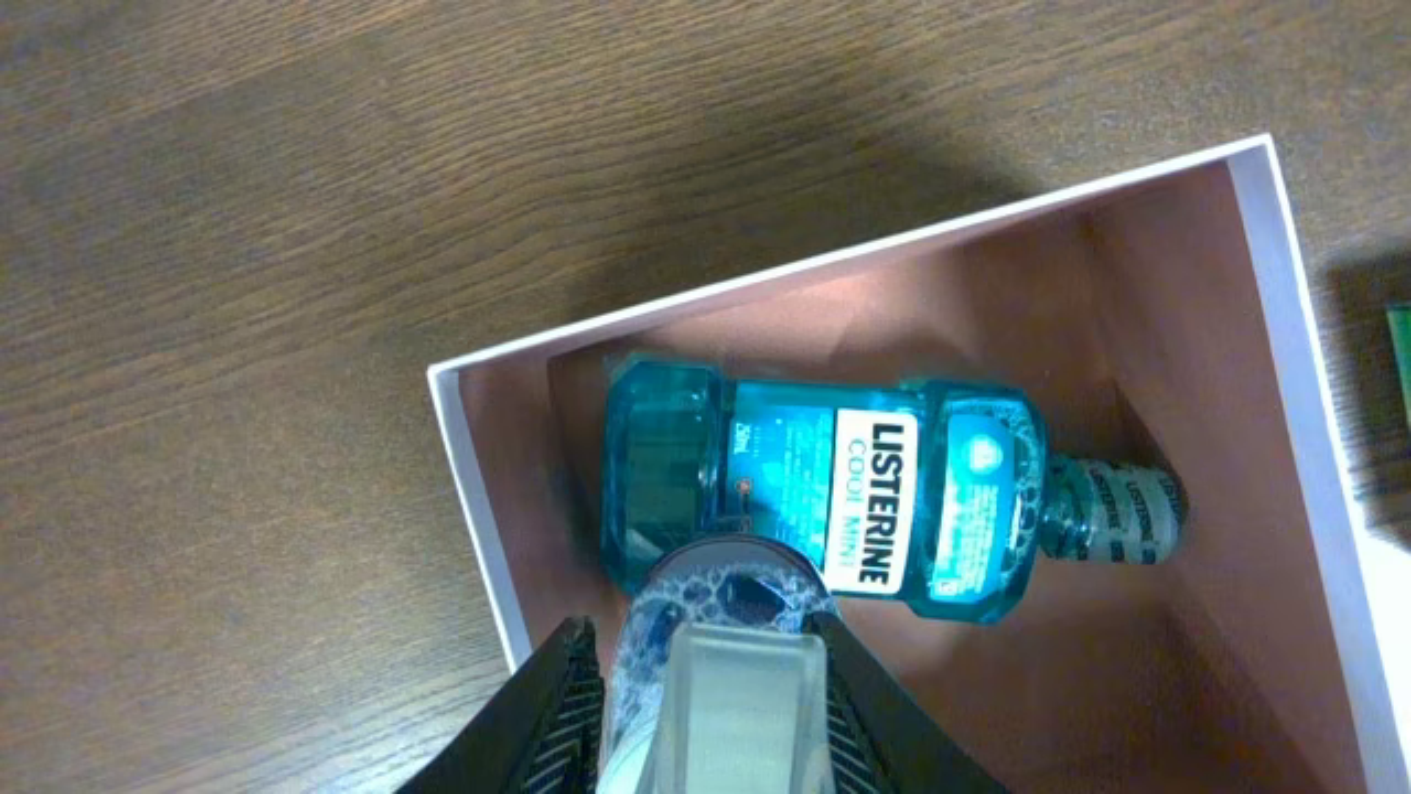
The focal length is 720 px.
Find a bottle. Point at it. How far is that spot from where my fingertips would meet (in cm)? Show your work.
Where the fingertips would meet: at (701, 652), depth ≈ 9.5 cm
Bottle: at (885, 477), depth ≈ 21.6 cm
Forward = object depth − fingertip depth = 21.6 − 9.5 = 12.1 cm
Right of the fingertips ≈ 5.4 cm
Down from the fingertips ≈ -1.0 cm
Distance = √(forward² + right² + down²) = √(12.1² + 5.4² + (-1.0)²) = 13.3 cm
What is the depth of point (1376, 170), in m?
0.23
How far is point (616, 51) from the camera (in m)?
0.25
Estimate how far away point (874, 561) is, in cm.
22.2
